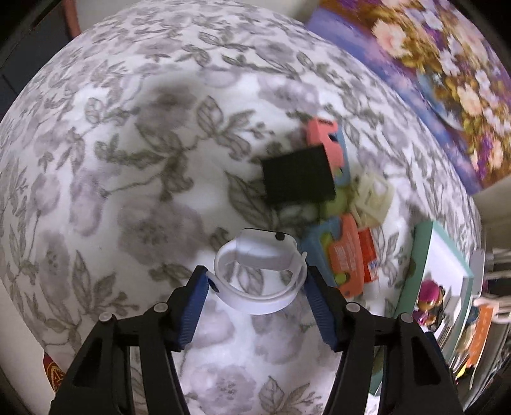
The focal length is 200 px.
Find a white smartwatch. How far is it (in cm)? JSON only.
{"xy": [256, 248], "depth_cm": 12.2}
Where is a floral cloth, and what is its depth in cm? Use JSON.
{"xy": [133, 146], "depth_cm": 14.6}
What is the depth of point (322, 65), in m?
0.22
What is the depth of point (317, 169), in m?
0.13
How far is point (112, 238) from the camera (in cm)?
13.1
